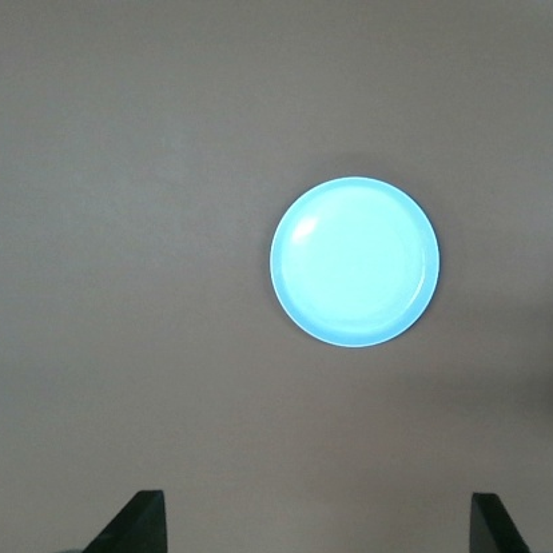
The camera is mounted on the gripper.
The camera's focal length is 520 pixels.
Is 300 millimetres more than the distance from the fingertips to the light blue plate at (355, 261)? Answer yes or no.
No.
